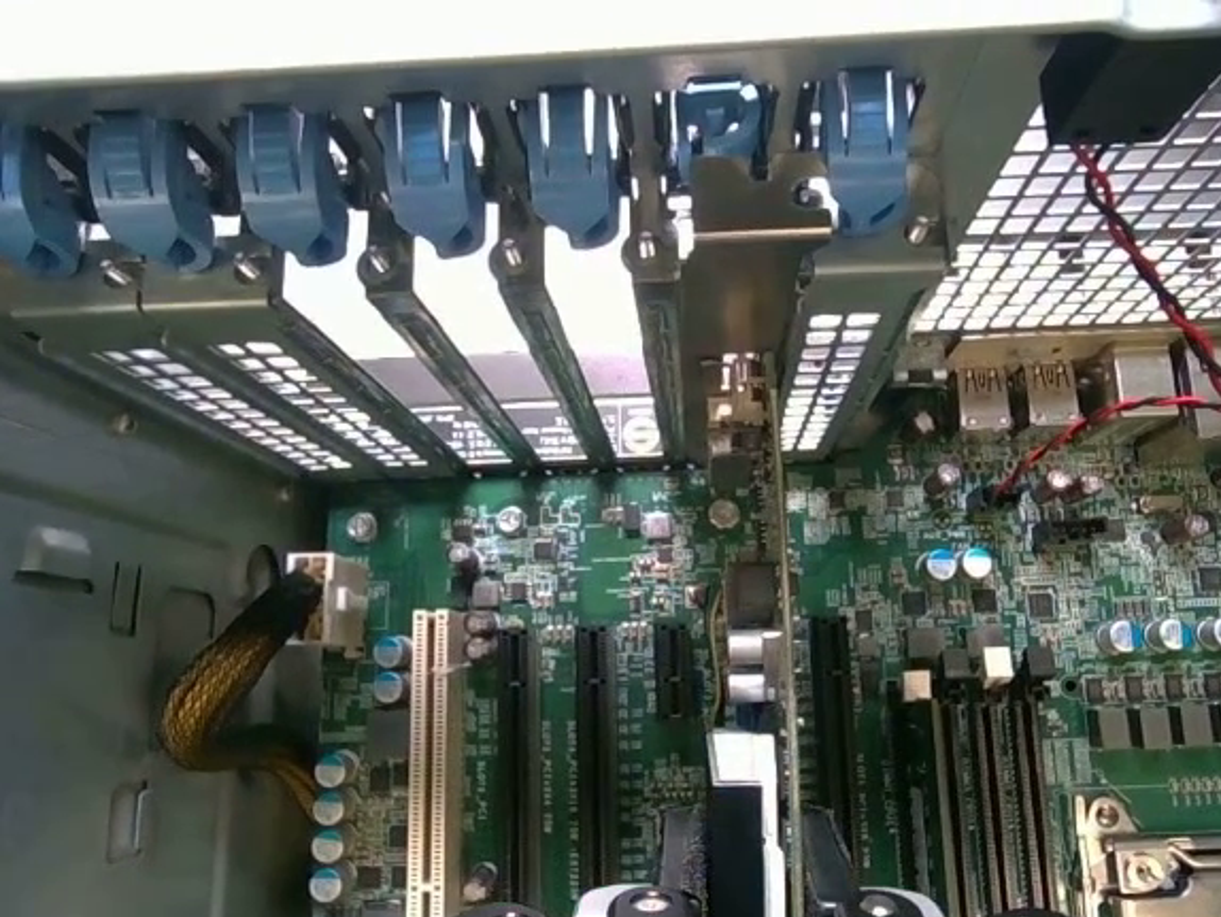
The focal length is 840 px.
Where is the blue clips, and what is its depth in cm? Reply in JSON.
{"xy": [439, 149], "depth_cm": 11.1}
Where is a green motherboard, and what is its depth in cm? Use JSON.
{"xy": [1192, 554], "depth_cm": 22.3}
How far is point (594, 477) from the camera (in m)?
0.23
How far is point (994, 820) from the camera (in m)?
0.21
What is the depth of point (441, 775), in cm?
20.6
